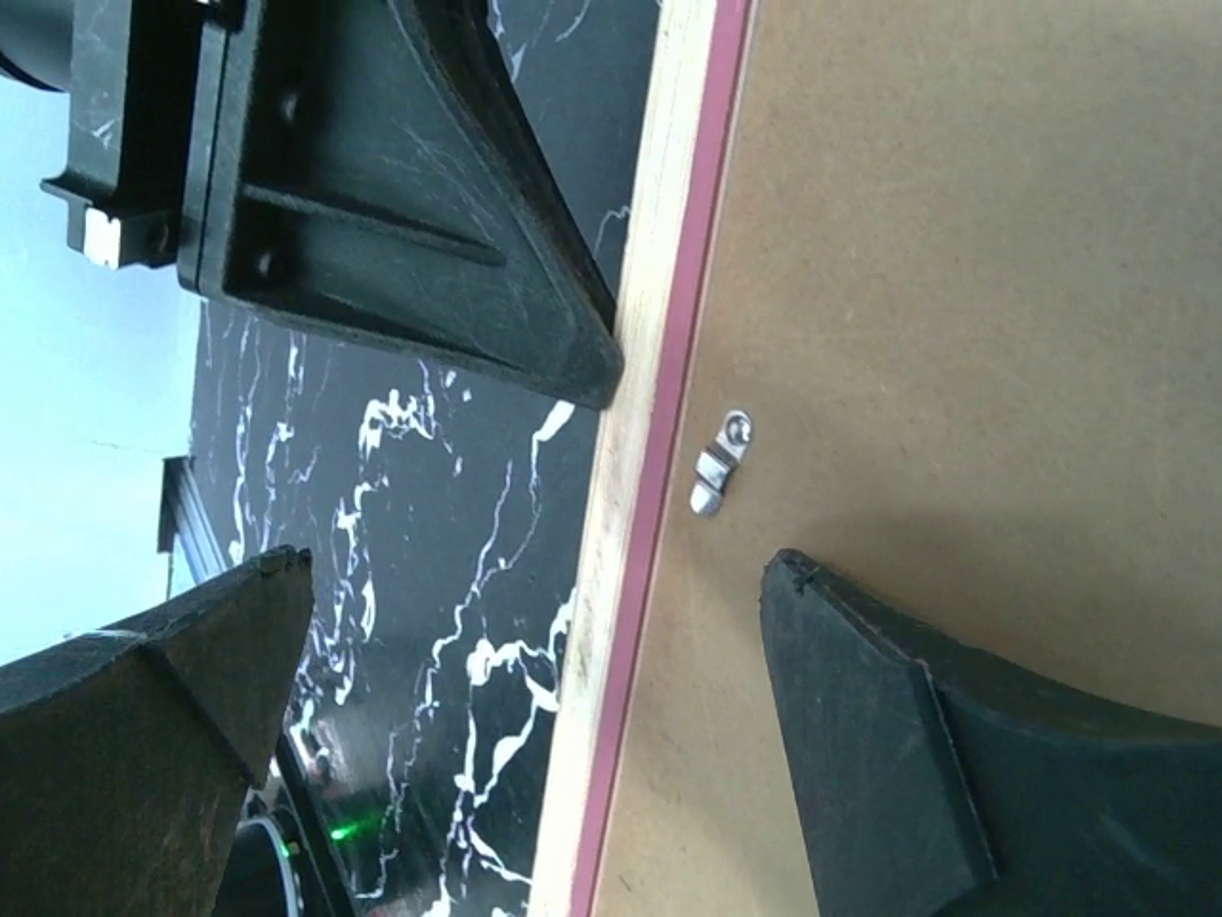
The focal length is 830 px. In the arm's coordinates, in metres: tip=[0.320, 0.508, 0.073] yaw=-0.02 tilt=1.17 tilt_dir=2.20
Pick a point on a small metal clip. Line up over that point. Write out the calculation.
Small metal clip: at (720, 459)
Where the gripper would land: (688, 545)
Error right in the image ≈ 0.011 m
Error up in the image ≈ 0.018 m
Image right, in the arm's axes = (cos(yaw), sin(yaw)) = (cos(-0.02), sin(-0.02)) = (1.000, -0.020)
Image up, in the arm's axes = (-sin(yaw), cos(yaw)) = (0.020, 1.000)
Move = error right × image right + error up × image up = 0.011 × (1.000, -0.020) + 0.018 × (0.020, 1.000) = (0.011, 0.018) m
Goal = tip + move = (0.320, 0.508) + (0.011, 0.018) = (0.331, 0.526) m
Distance to move = √(0.011² + 0.018²) = 0.021 m
Lined up before moving (within 0.02 m)? 0.021 ≥ 0.02, so no
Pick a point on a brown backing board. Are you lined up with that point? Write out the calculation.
Brown backing board: at (1039, 325)
Where the gripper would land: (688, 545)
Error right in the image ≈ 0.069 m
Error up in the image ≈ 0.038 m
Image right, in the arm's axes = (cos(yaw), sin(yaw)) = (cos(-0.02), sin(-0.02)) = (1.000, -0.020)
Image up, in the arm's axes = (-sin(yaw), cos(yaw)) = (0.020, 1.000)
Move = error right × image right + error up × image up = 0.069 × (1.000, -0.020) + 0.038 × (0.020, 1.000) = (0.070, 0.037) m
Goal = tip + move = (0.320, 0.508) + (0.070, 0.037) = (0.390, 0.545) m
Distance to move = √(0.070² + 0.037²) = 0.079 m
Lined up (within 0.02 m)? 0.079 ≥ 0.02, so no
